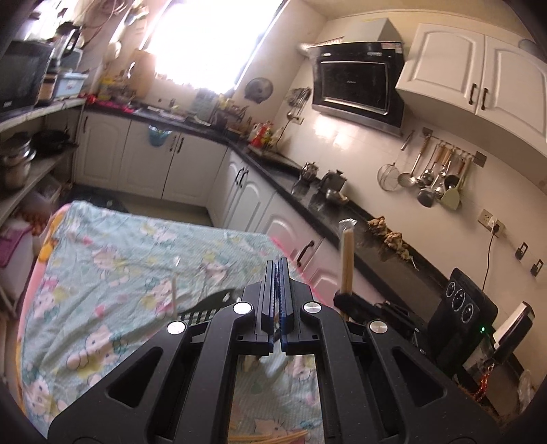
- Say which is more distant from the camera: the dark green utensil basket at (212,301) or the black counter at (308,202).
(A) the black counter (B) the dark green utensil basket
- (A)
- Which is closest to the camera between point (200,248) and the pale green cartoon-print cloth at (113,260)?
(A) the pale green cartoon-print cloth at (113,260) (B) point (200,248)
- (A)
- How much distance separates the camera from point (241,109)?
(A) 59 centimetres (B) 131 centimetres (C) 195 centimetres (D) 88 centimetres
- (C)
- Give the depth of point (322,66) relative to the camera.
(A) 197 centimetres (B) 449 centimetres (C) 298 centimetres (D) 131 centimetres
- (D)
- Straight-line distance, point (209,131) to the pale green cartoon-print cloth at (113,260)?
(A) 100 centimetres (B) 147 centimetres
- (B)
